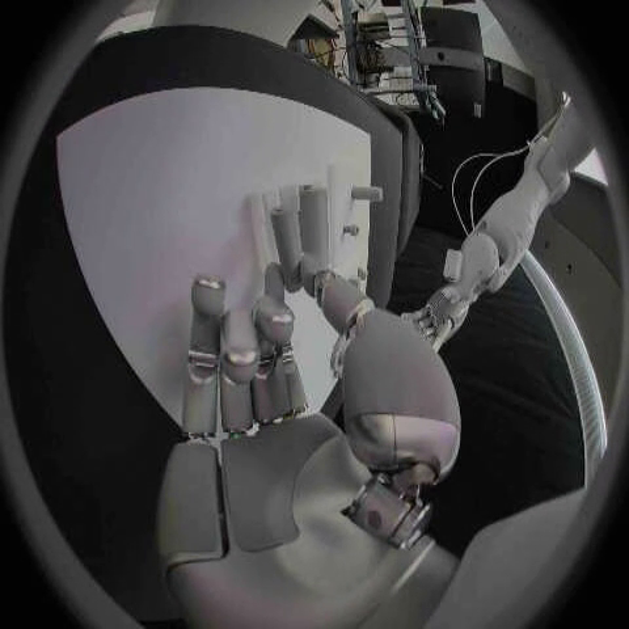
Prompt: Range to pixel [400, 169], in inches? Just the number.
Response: 19.9

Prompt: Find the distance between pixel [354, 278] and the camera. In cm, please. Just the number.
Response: 29.9

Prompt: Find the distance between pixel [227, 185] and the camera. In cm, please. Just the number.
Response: 9.3

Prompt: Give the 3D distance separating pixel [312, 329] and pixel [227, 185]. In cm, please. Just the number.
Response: 16.2

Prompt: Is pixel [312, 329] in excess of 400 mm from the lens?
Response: nope

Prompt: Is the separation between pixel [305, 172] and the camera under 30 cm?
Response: yep

